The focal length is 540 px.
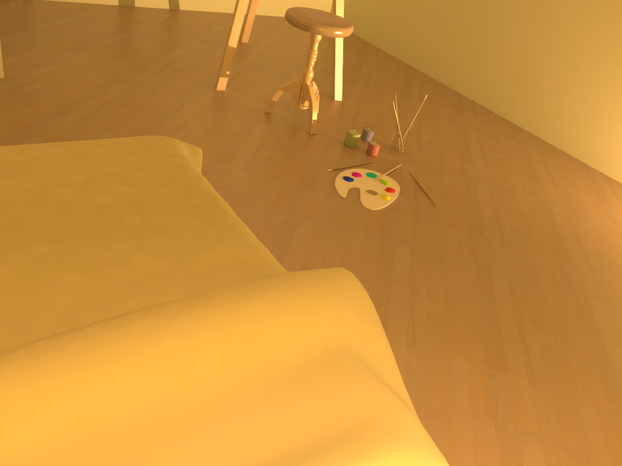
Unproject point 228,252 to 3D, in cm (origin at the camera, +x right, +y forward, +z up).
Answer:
(-18, 116, -4)

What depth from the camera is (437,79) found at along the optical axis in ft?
13.9

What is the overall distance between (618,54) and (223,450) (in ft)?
10.9

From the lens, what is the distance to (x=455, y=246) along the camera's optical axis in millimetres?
2232

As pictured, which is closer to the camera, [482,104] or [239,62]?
[239,62]

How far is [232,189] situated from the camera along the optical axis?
222 centimetres

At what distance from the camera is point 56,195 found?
3.94ft

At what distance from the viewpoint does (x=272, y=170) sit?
2428mm

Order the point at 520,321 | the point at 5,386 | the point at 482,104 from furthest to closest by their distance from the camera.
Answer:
the point at 482,104 → the point at 520,321 → the point at 5,386

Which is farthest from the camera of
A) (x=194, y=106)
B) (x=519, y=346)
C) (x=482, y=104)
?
(x=482, y=104)

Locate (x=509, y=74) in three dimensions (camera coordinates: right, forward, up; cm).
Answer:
(137, 373, 110)

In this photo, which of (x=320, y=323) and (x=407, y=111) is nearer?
(x=320, y=323)

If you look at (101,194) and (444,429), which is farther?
(444,429)

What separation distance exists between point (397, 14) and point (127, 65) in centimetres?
239

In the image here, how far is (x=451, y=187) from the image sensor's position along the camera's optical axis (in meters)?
2.68

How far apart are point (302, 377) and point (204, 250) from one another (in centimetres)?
37

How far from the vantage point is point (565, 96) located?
3437 mm

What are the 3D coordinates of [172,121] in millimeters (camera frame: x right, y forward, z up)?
(-674, 2615, 541)

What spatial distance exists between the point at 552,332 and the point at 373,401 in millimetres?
1222

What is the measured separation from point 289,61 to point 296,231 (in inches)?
83.8

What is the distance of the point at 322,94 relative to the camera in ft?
11.1

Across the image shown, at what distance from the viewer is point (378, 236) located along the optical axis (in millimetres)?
2165

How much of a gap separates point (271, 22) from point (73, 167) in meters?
3.71
